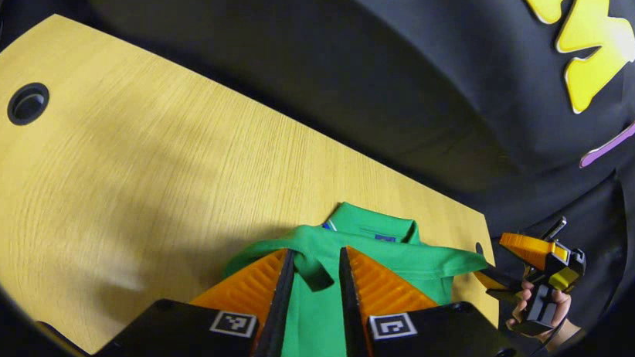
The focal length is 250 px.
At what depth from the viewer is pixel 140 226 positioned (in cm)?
15.2

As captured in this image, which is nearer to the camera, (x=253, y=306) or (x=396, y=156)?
(x=253, y=306)

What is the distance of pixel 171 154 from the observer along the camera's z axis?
0.625ft

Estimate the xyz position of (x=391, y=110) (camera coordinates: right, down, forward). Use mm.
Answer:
(87, -89, 273)

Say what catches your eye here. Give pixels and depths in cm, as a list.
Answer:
- shirt (325, 300): 21.4 cm

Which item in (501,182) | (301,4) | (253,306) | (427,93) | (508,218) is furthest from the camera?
(508,218)

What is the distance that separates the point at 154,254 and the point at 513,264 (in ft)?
3.620

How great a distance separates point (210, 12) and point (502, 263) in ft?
3.828

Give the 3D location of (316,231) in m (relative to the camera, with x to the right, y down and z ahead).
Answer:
(-0.001, 0.057, 0.231)

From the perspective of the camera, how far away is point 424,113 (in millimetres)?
272

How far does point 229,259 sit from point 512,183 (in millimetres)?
569

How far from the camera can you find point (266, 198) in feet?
0.767

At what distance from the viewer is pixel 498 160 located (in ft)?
1.154

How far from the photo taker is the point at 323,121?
0.299 metres

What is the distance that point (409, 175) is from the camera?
1.339 ft

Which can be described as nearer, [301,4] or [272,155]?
[301,4]

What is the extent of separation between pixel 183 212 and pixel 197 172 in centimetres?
4.4

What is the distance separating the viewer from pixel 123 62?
17.8 centimetres
